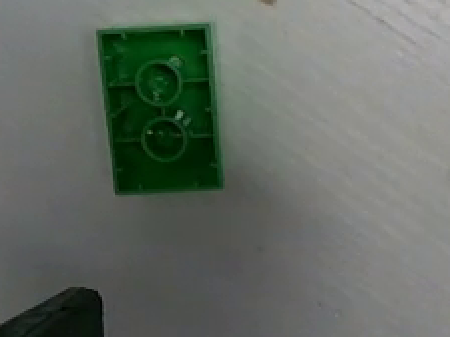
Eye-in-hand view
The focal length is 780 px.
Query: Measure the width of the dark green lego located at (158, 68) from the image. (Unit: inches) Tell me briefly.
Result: 1.2 inches, roughly.
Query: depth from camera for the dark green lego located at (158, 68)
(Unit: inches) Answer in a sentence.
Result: It's 8.8 inches away.
